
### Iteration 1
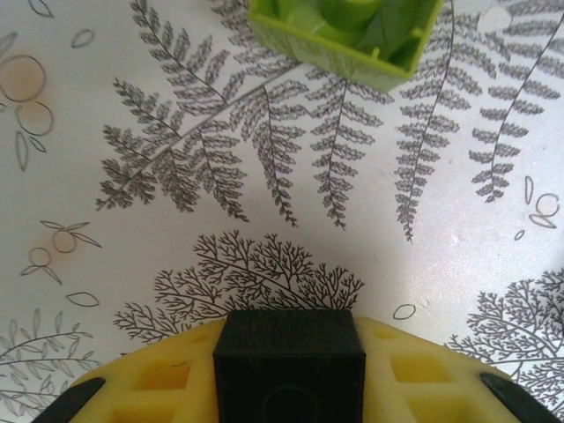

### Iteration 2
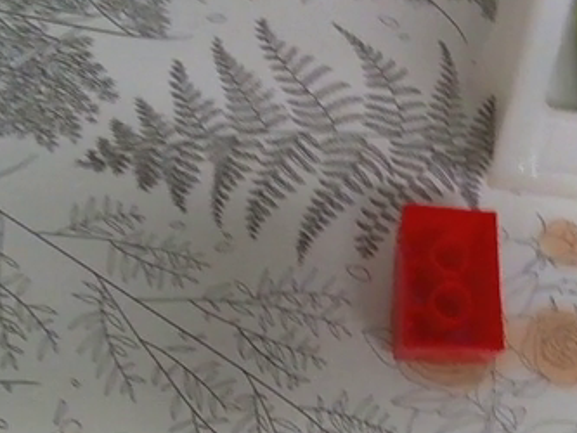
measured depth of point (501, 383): 21.7 centimeters

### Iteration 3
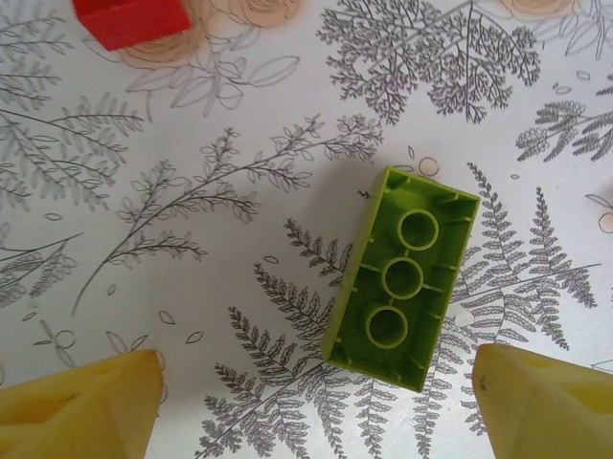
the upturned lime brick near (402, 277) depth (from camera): 12.6 centimeters
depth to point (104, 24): 11.9 centimeters

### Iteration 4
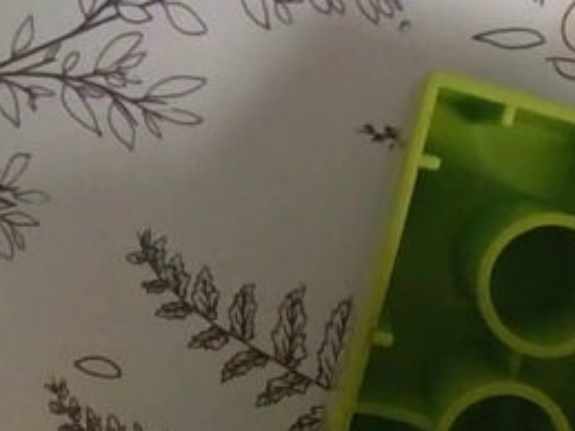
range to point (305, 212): 9.8 centimeters
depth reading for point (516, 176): 9.1 centimeters
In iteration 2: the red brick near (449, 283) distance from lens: 20.9 centimeters

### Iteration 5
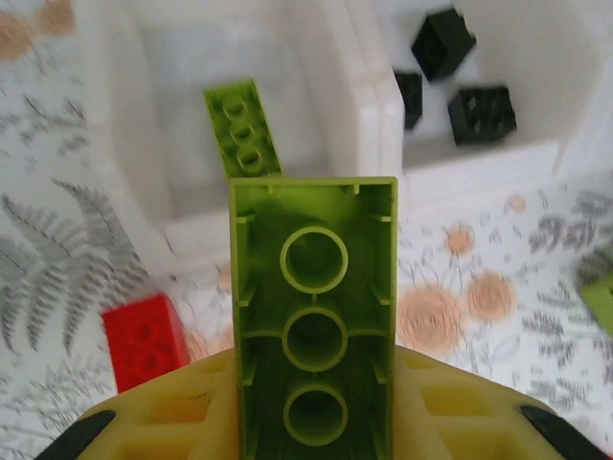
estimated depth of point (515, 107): 23.2 centimeters
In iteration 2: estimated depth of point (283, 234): 23.7 centimeters
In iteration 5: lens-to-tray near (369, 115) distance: 16.1 centimeters
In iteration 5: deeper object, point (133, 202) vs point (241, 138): point (241, 138)
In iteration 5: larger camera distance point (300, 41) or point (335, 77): point (300, 41)
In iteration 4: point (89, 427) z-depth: 10.2 centimeters
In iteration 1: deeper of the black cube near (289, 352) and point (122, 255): point (122, 255)
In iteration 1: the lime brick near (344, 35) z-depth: 7.7 centimeters
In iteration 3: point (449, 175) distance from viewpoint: 14.0 centimeters
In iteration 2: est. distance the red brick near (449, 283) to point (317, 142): 7.6 centimeters
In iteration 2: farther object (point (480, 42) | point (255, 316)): point (480, 42)
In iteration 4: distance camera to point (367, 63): 9.6 centimeters
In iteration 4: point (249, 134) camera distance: 9.8 centimeters
